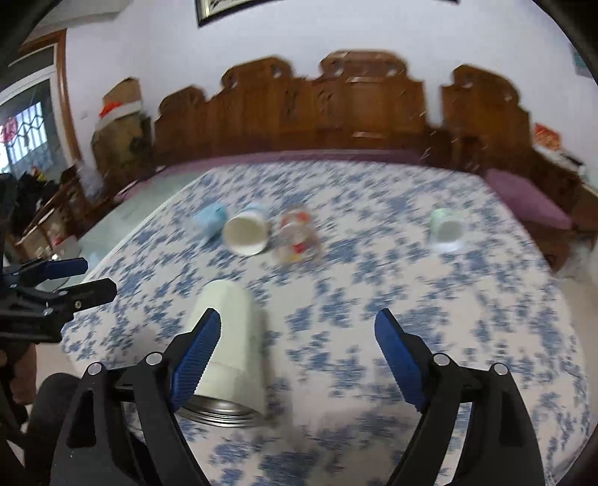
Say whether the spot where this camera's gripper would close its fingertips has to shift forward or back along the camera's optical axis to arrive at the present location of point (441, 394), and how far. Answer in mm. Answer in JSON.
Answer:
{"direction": "back", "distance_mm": 76}

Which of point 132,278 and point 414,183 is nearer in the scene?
point 132,278

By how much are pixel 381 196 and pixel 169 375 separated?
0.511m

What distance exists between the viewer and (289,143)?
1.341 m

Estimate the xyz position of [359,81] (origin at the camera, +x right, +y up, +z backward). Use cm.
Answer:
(36.0, 99.4, -103.4)

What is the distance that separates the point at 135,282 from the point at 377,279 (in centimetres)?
41.4

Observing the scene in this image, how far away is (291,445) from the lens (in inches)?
5.94

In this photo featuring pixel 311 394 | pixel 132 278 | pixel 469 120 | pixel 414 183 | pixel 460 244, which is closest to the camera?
pixel 311 394

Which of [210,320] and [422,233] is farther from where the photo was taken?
[422,233]

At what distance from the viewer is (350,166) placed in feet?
2.177

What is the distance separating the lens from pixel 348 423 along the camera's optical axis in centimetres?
16.2

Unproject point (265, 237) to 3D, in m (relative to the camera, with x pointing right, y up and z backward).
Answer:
(-0.050, 0.023, -0.353)

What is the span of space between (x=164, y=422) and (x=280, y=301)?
24.7cm

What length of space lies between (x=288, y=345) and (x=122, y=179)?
1.972 metres

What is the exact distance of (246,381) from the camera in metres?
0.156

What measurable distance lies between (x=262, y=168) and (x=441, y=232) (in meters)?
0.608

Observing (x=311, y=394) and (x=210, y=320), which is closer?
(x=210, y=320)

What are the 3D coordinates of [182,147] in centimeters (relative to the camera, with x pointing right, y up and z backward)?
(-94.9, 85.5, -157.9)

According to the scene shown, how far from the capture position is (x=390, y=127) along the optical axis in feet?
3.634

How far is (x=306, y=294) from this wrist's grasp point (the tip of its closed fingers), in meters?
0.166

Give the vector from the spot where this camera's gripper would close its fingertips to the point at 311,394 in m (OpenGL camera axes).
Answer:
(0.012, -0.100, -0.061)

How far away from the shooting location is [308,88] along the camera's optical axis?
1.144 metres

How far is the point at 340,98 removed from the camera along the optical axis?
1.121 m

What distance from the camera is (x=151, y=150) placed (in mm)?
1657

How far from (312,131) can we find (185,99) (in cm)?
108.8

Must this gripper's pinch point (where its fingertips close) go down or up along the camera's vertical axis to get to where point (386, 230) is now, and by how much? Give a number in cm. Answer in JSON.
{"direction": "up", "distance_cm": 7.4}

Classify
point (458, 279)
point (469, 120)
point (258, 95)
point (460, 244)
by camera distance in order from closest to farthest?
point (458, 279) → point (460, 244) → point (469, 120) → point (258, 95)
